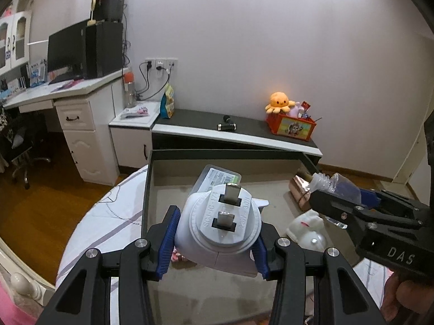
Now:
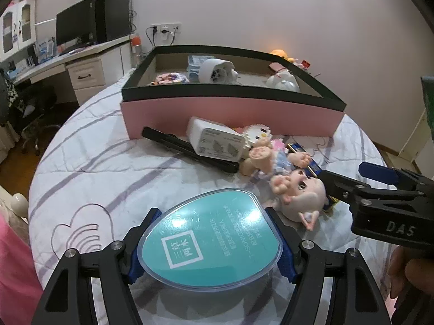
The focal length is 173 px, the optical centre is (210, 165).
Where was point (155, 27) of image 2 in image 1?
[149, 62]
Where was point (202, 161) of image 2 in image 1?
out of view
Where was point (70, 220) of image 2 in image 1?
out of view
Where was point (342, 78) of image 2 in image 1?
[341, 116]
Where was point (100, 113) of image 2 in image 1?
hidden
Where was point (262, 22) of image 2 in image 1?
[264, 61]
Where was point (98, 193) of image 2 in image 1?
out of view
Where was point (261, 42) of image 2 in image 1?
[261, 83]
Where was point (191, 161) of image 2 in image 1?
out of view
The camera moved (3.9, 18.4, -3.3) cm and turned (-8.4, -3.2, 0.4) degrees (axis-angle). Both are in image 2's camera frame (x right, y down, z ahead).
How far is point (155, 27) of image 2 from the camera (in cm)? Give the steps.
Match in image 1: (149, 62)
Lens distortion: too large to triangulate
Depth by eye ≈ 97.0 cm
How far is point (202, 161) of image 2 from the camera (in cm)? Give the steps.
Match in image 1: out of view, so can't triangulate
Depth by eye ≈ 15.4 cm
